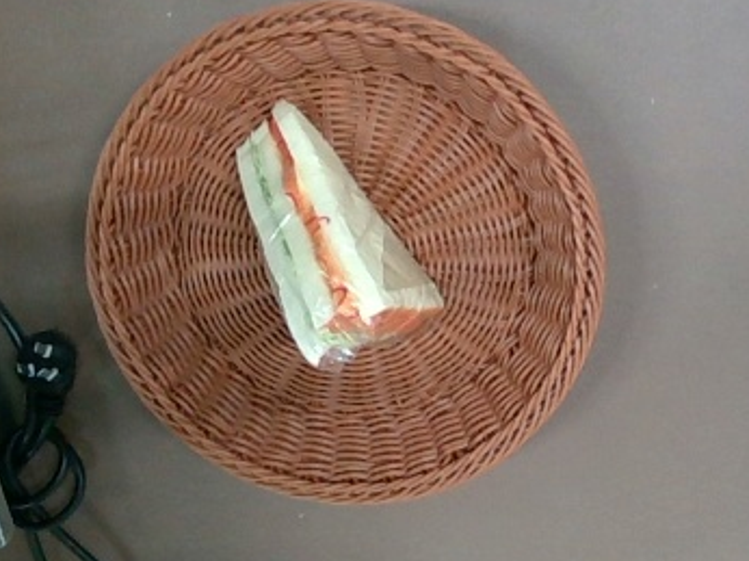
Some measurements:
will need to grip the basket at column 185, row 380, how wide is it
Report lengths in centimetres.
about 29 centimetres
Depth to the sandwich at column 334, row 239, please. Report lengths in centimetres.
about 43 centimetres
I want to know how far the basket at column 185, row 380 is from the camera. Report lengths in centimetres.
about 50 centimetres
